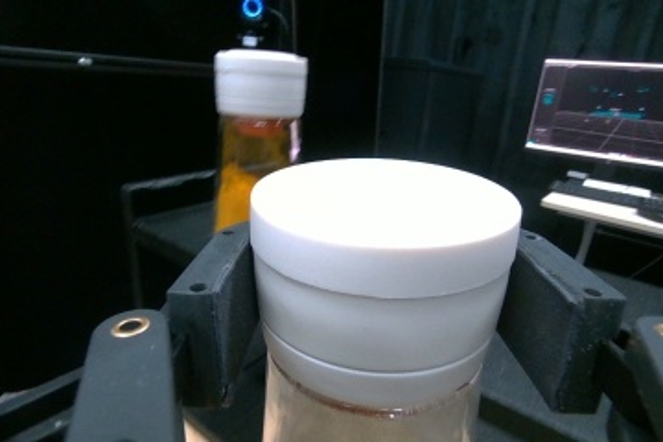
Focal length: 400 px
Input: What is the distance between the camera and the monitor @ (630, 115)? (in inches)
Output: 54.6
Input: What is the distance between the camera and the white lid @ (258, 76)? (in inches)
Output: 8.9
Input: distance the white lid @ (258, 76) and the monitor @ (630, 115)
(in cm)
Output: 160.3
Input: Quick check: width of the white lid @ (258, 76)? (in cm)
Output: 5.2
